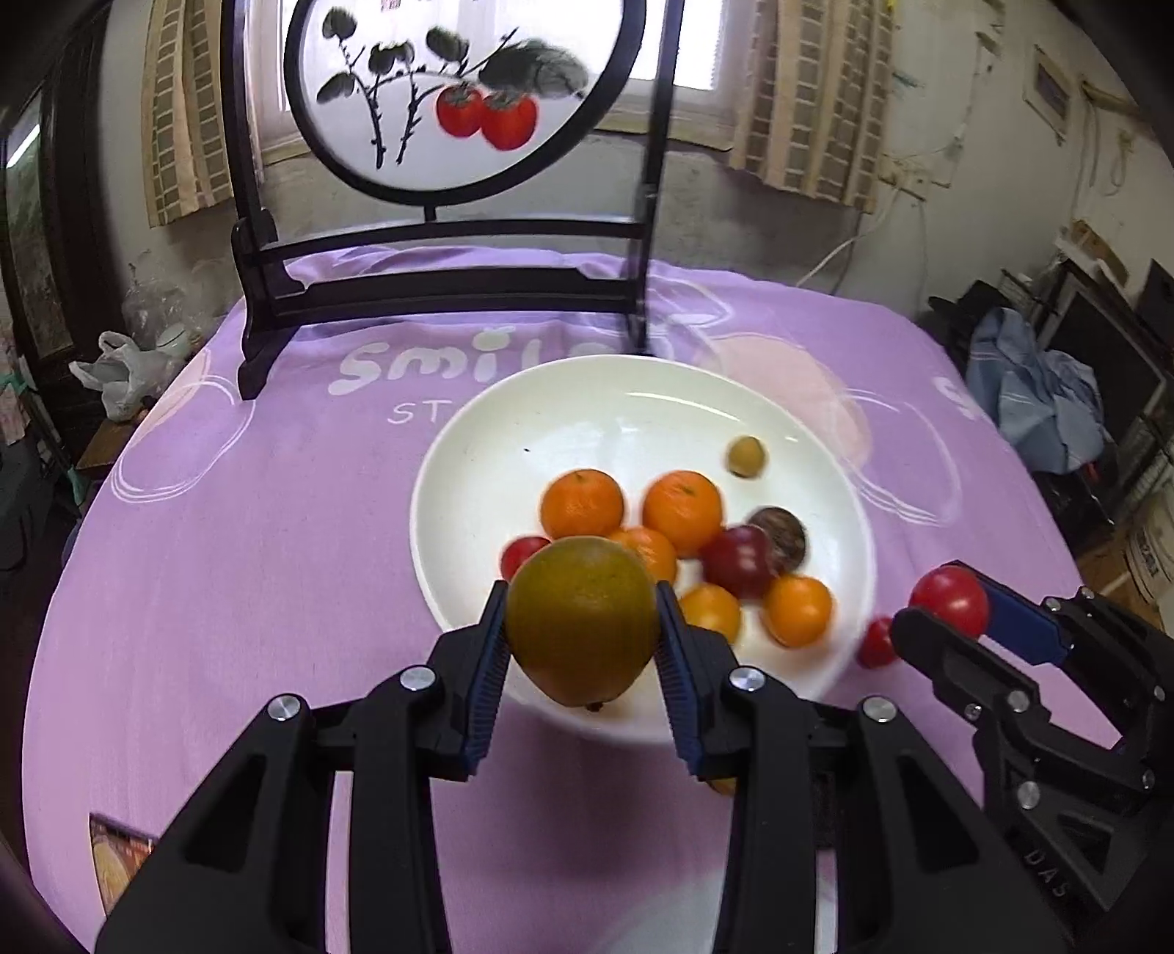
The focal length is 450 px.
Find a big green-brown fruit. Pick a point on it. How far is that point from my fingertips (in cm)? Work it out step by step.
Where the fingertips would meet: at (579, 600), depth: about 13.1 cm
Big green-brown fruit: at (580, 628), depth: about 9.3 cm
Forward = object depth - fingertip depth = 9.3 - 13.1 = -3.8 cm
Right of the fingertips: about 0.0 cm
Down from the fingertips: about -0.4 cm
Straight-line distance = sqrt(forward^2 + right^2 + down^2) = sqrt((-3.8)^2 + 0.0^2 + (-0.4)^2) = 3.8 cm
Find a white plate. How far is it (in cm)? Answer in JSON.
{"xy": [513, 419], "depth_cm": 28.3}
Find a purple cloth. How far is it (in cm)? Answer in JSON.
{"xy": [257, 551], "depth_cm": 21.8}
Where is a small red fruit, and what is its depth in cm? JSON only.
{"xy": [877, 643], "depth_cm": 19.5}
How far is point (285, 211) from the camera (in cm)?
73.7
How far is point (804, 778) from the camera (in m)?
0.050
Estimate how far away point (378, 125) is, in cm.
23.9
